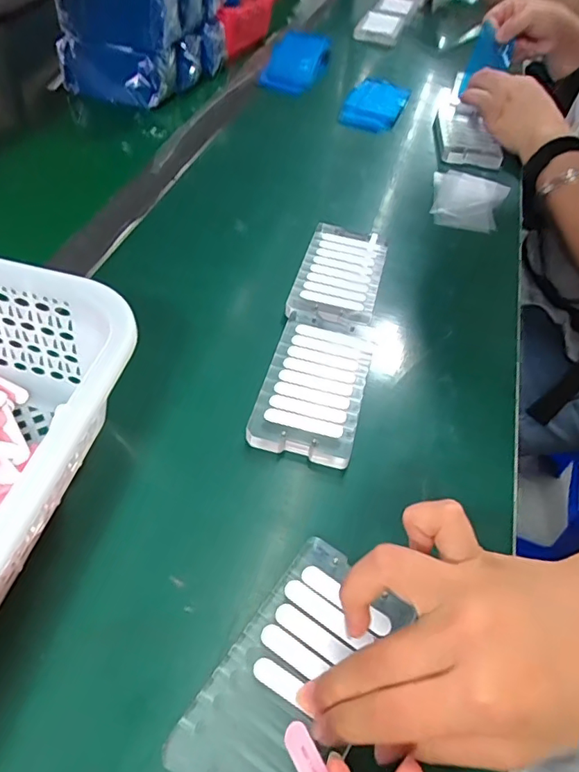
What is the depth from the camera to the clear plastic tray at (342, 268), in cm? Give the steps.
Edges: (348, 232), (327, 318)
Physical size parallel to the image plane ≈ 7.6 cm
Apparent size = √((348 - 327)² + (318 - 232)²) = 89 px
Focal length ≈ 510 px
Distance from the camera = focal length × physical size / apparent size = 510 × 7.6 / 89 = 43.6 cm
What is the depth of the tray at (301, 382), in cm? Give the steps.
Edges: (346, 322), (311, 463)
Physical size parallel to the image plane ≈ 10.2 cm
Apparent size = √((346 - 311)² + (463 - 322)²) = 145 px
Distance from the camera = focal length × physical size / apparent size = 510 × 10.2 / 145 = 35.9 cm
